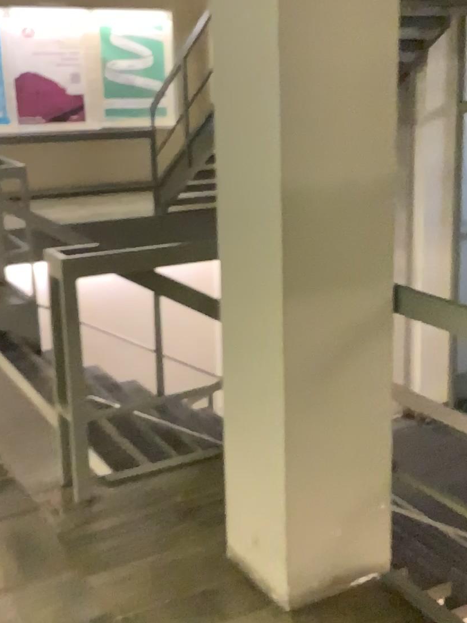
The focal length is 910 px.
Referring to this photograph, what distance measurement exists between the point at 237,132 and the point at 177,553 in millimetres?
1349

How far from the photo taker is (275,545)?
2663 millimetres

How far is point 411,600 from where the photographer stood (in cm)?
262

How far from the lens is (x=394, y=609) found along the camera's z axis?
2587 millimetres

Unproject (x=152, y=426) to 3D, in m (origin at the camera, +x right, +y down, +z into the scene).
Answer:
(-0.35, 0.49, 3.95)

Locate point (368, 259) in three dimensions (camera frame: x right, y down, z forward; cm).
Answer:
(38, -14, 251)

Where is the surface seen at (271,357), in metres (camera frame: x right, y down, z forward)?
(0.10, 0.13, 2.50)

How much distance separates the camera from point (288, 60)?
2.25 meters

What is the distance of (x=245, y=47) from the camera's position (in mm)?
2394

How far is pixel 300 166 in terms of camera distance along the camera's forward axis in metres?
2.33

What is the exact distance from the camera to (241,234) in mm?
2553

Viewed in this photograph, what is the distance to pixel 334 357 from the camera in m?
2.52

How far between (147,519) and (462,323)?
4.51ft

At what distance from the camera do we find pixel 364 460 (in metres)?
2.66
